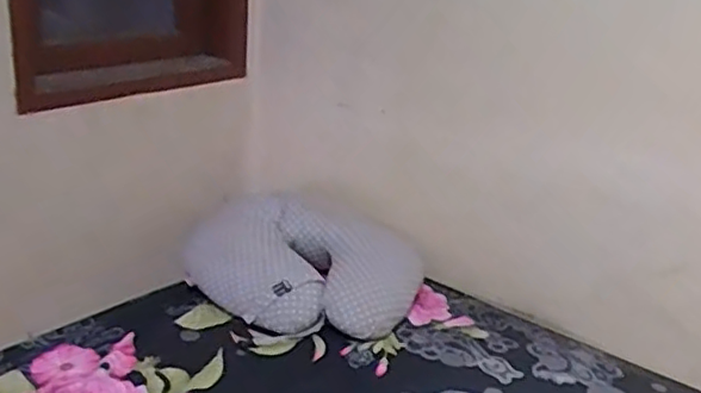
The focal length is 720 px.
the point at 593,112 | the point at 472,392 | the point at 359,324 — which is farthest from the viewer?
the point at 593,112

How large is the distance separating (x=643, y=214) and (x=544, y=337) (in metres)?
0.331

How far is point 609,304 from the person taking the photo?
1560 millimetres

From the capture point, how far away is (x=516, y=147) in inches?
63.32

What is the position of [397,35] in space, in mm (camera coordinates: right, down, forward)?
(101, -346, 1541)

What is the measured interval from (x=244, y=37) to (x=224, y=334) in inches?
29.25

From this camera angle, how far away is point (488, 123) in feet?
5.349

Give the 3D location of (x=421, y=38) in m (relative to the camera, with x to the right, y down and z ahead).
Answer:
(0.153, -0.342, 1.557)

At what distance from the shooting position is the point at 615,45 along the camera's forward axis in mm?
1424

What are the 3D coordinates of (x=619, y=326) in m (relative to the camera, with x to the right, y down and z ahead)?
(0.583, 0.283, 1.560)

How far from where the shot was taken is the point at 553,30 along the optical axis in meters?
1.476

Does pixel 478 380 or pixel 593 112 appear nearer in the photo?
pixel 478 380

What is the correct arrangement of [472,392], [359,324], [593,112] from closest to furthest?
[472,392]
[359,324]
[593,112]

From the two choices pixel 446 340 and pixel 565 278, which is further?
pixel 565 278

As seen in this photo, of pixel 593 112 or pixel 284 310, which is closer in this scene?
pixel 284 310

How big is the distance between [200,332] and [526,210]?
2.502 feet

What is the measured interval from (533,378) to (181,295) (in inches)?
27.31

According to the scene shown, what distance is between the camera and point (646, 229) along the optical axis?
150.1 centimetres

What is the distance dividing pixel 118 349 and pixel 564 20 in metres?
1.069

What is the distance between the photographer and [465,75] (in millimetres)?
1597

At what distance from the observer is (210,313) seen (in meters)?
1.395

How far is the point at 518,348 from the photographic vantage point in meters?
1.393

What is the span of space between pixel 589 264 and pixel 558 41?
486 mm
